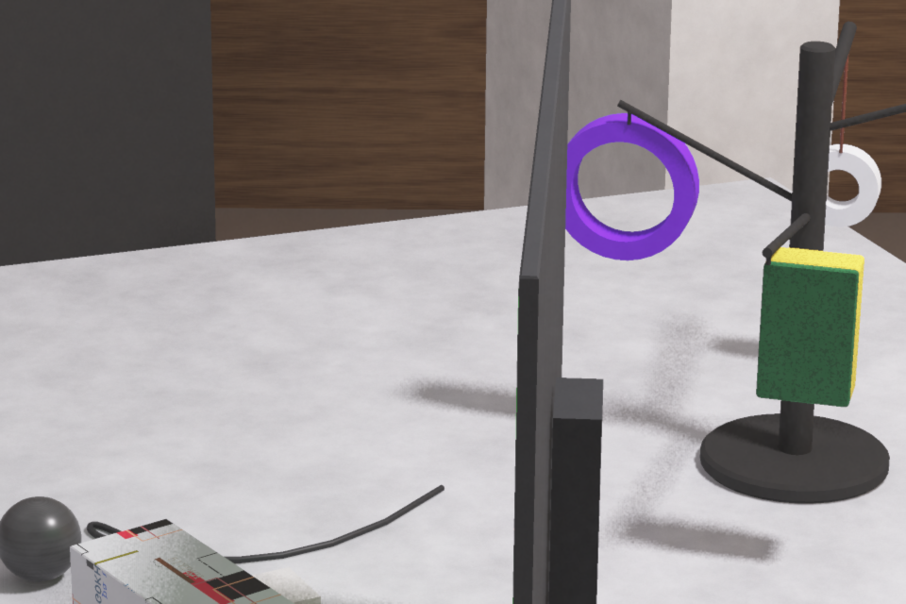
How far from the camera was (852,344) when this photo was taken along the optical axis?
5.962ft

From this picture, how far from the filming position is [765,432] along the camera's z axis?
2070 millimetres

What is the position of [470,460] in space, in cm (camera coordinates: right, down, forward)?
(1.3, 11.7, 205.2)

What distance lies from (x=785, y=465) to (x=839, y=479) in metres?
0.04

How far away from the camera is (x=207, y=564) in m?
1.72

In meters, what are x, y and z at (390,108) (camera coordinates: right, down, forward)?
(-0.114, -0.352, 5.032)

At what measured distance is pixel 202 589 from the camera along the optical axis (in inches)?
66.52

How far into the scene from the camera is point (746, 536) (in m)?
1.93

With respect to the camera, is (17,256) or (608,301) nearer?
(608,301)

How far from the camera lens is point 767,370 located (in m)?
1.84

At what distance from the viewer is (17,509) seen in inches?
72.40

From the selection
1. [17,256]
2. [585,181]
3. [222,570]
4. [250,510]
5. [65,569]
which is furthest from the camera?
[17,256]

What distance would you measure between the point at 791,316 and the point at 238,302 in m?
0.67

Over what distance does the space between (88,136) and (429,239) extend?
210.6 centimetres

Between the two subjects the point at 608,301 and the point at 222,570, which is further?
the point at 608,301

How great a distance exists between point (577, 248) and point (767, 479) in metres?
0.55

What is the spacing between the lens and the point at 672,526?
194.8cm

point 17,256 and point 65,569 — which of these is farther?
point 17,256

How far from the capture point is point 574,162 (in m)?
2.01

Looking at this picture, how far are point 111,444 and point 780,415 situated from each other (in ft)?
1.63

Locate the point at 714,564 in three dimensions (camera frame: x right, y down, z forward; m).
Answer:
(0.178, 0.179, 1.891)

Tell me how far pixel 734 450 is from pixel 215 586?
496mm

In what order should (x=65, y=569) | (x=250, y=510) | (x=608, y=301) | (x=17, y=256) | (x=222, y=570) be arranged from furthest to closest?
(x=17, y=256), (x=608, y=301), (x=250, y=510), (x=65, y=569), (x=222, y=570)
